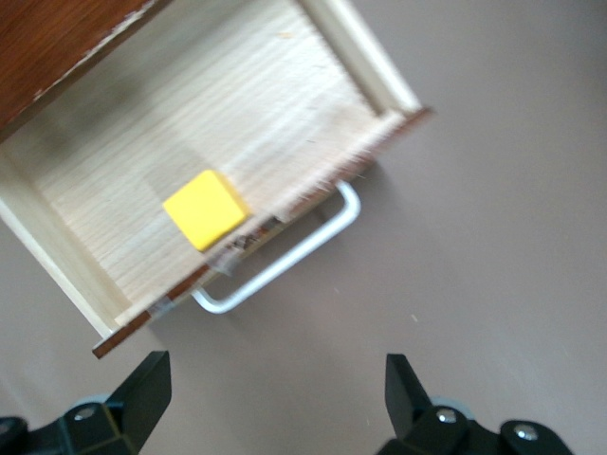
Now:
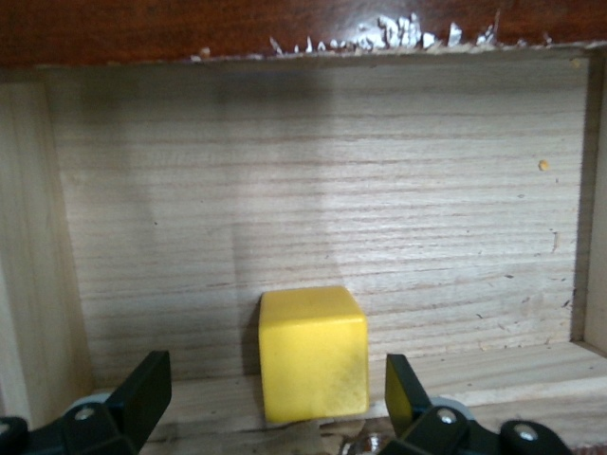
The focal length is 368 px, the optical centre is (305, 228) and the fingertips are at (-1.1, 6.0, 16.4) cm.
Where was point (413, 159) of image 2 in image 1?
[211, 82]
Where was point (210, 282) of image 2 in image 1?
[153, 214]
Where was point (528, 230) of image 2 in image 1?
[306, 75]
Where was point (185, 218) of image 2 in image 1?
[120, 188]
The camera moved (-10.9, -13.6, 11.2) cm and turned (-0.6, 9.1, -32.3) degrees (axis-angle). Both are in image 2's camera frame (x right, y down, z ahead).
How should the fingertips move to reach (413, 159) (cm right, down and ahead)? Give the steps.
Same point in image 1: (211, 82)
Lens distortion: small
Without the rotation = (211, 82) rotated by (0.6, -9.1, 32.3) degrees = (248, 27)
Disparity in x = 248 − 413 = -165 px
Pixels from centre = 248 − 305 = -57 px
Depth = (focal length × move right − pixels from centre × move ahead) ÷ disparity = (368 × (-10.9) − (-57) × 11.2) ÷ (-165) = (-4011.2 − (-638.4)) ÷ (-165) = -3372.8 ÷ (-165) = 20.4 cm
Right of the camera = (x − centre x) × depth ÷ focal length = (413 − 305) × 20.4 ÷ 368 = 6.0 cm
Down from the camera = (y − centre y) × depth ÷ focal length = (159 − 228) × 20.4 ÷ 368 = -3.8 cm
Offset = (right, down, depth) − fingertips = (6.0, -3.8, 20.4) − (-1.1, 6.0, 16.4) = (7.1, -9.8, 4.0) cm
Would closing now pinch that exact spot? no
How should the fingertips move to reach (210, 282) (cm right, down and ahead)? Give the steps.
Same point in image 1: (153, 214)
Lens distortion: small
Without the rotation = (153, 214) rotated by (0.6, -9.1, 32.3) degrees = (118, 107)
Disparity in y = 107 − 282 = -175 px
Pixels from centre = 107 − 228 = -121 px
Depth = (focal length × move down − pixels from centre × move ahead) ÷ disparity = (368 × (-13.6) − (-121) × 11.2) ÷ (-175) = (-5004.8 − (-1355.2)) ÷ (-175) = -3649.6 ÷ (-175) = 20.9 cm
Right of the camera = (x − centre x) × depth ÷ focal length = (210 − 305) × 20.9 ÷ 368 = -5.4 cm
Down from the camera = (y − centre y) × depth ÷ focal length = (282 − 228) × 20.9 ÷ 368 = 3.1 cm
Offset = (right, down, depth) − fingertips = (-5.4, 3.1, 20.9) − (-1.1, 6.0, 16.4) = (-4.3, -2.9, 4.5) cm
Would closing now pinch that exact spot? no
